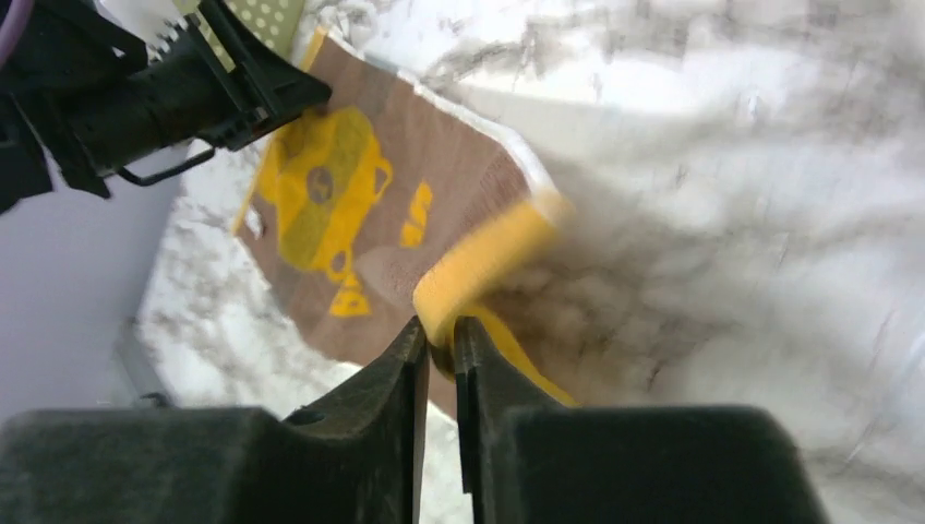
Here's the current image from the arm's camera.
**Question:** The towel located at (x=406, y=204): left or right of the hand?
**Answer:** left

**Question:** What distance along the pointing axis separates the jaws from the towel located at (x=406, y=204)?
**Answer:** 19 cm

